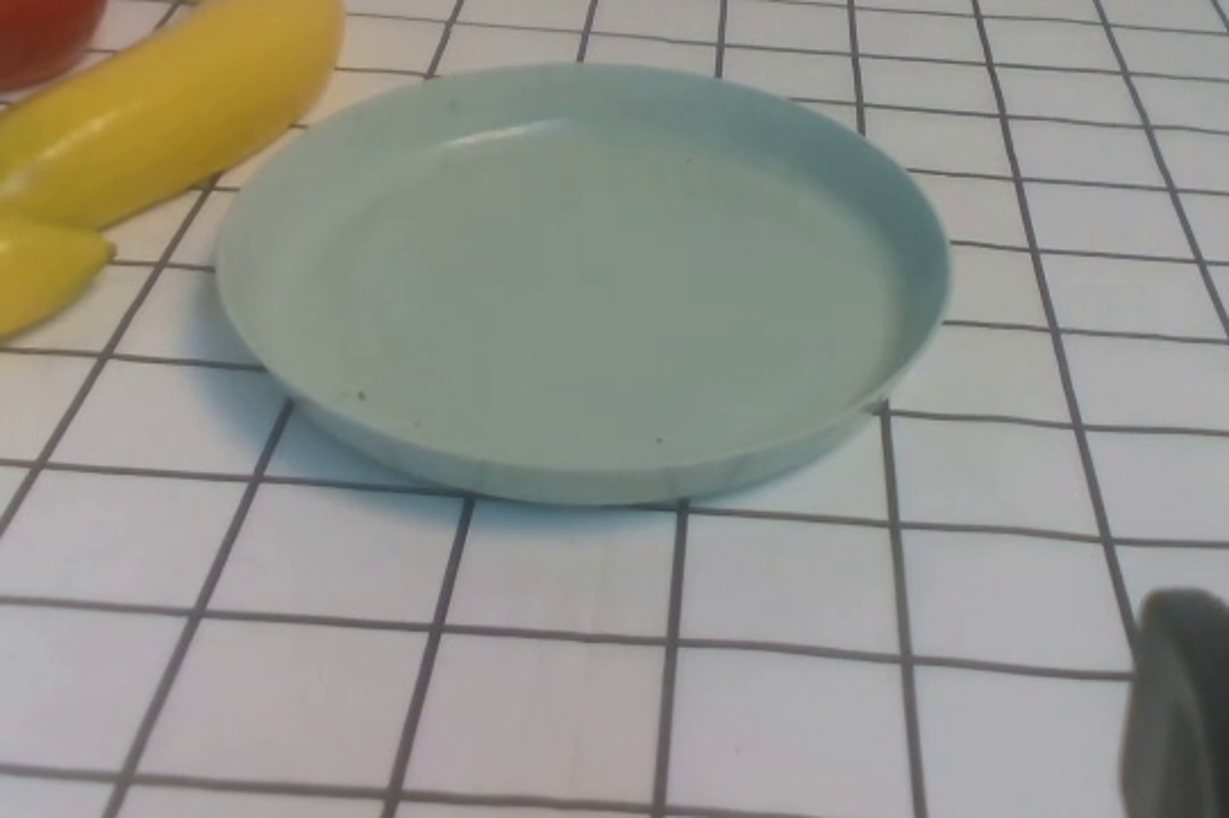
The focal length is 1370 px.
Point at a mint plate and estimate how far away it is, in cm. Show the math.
Location: (580, 273)
Endpoints: (216, 272), (945, 297)
Size in pixels = √((945 − 216)² + (297 − 272)²) = 729 px
Actual size ≈ 18.7 cm
Depth = focal length × actual size / size in pixels = 1370 × 18.7 / 729 = 35.1 cm
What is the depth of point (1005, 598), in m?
0.30
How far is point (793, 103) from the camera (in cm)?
42.6
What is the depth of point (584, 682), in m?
0.28
